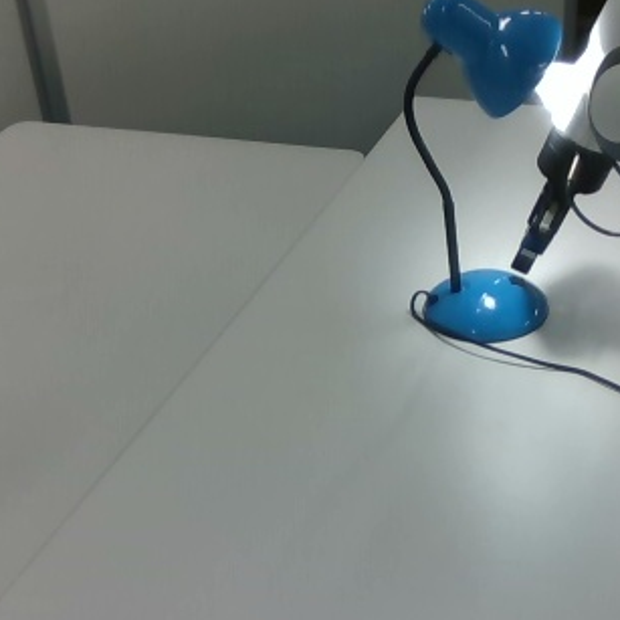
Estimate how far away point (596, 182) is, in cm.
126.5
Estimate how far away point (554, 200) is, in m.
1.28
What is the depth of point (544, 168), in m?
1.27
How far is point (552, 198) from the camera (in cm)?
127.9
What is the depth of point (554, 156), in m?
1.25
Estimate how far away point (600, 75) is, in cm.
108.2
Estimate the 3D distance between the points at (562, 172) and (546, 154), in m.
0.03
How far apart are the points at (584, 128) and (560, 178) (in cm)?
6.4
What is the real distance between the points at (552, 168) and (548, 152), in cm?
1.7
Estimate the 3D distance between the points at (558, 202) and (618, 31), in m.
0.19
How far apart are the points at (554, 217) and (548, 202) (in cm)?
2.0
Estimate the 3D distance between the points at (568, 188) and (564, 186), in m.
0.005
